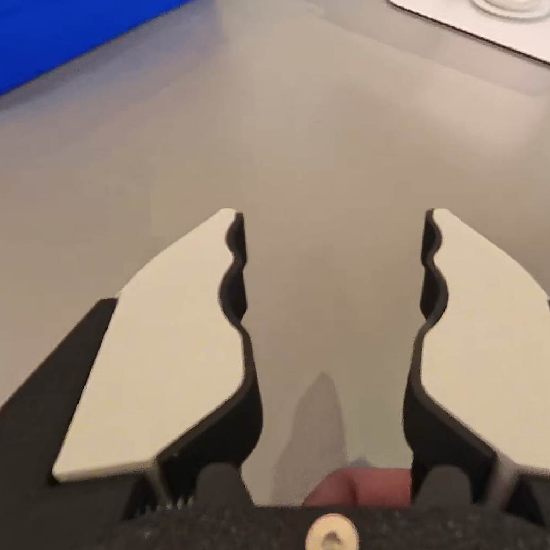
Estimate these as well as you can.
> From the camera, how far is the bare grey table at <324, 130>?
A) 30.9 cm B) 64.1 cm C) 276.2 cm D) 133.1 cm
A
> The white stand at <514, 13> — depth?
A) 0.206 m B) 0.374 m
B
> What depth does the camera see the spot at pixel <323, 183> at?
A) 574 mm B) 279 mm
B
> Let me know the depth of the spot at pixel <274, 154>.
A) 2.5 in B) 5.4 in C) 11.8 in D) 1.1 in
C
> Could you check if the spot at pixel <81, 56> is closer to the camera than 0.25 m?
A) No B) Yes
A
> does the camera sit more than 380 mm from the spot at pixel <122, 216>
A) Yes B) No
B
